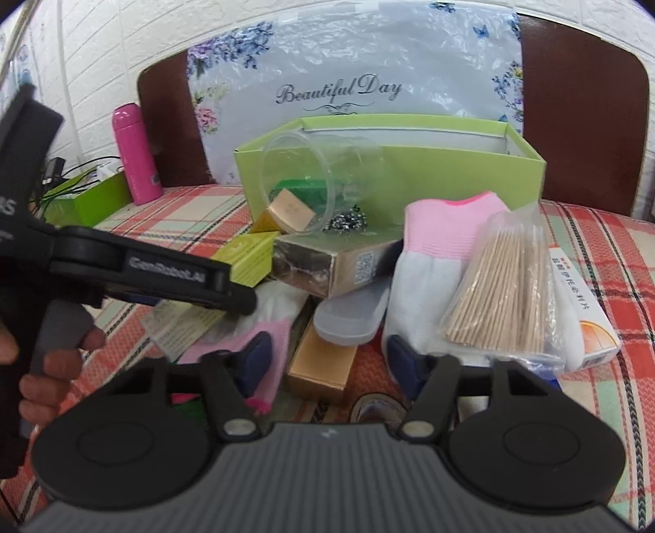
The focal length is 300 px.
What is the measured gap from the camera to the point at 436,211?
0.614 feet

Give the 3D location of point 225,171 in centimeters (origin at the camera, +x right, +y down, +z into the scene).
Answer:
(-17.5, -15.9, 48.4)

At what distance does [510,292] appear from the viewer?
0.455 feet

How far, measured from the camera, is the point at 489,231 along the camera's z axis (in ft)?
0.540

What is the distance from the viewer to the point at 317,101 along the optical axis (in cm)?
36.6

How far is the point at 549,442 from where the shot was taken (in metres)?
0.042

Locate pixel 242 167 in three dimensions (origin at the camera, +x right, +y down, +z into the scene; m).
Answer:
(-0.083, -0.095, 0.278)

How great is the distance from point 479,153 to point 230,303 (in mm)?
199

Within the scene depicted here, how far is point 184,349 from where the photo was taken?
169mm

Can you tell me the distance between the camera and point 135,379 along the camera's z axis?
2.72 inches

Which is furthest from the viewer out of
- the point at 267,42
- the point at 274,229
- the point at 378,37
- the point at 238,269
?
the point at 267,42

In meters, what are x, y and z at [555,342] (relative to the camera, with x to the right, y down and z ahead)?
(0.118, 0.040, 0.122)

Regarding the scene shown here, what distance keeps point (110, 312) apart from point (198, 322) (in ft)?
0.480

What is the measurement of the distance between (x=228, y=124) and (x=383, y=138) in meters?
0.242

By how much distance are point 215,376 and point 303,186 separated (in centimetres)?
19.8

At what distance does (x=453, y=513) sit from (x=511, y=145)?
0.349 metres

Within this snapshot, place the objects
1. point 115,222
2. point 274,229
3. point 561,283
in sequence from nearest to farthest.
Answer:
point 561,283 → point 274,229 → point 115,222

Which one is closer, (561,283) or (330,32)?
(561,283)

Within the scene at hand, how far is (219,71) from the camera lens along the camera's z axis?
374 millimetres

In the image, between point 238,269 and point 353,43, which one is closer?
point 238,269

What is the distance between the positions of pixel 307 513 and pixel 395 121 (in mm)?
387

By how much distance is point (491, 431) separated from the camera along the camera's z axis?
5.0 cm

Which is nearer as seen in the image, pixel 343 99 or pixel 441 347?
pixel 441 347
